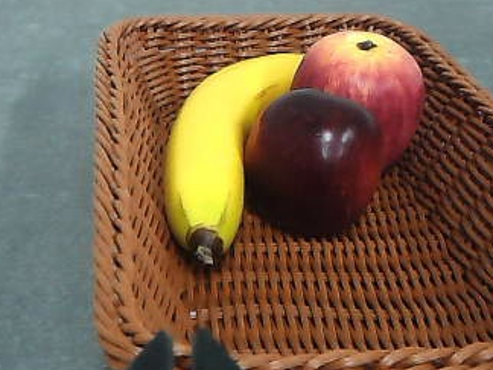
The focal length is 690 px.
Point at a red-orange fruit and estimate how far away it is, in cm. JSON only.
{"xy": [367, 76], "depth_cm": 33.7}
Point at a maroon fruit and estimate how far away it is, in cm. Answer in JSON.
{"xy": [317, 157], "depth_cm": 29.9}
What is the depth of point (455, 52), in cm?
56.2
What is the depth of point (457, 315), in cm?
28.7
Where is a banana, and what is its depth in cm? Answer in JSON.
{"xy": [210, 154], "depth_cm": 31.5}
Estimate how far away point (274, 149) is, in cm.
30.9
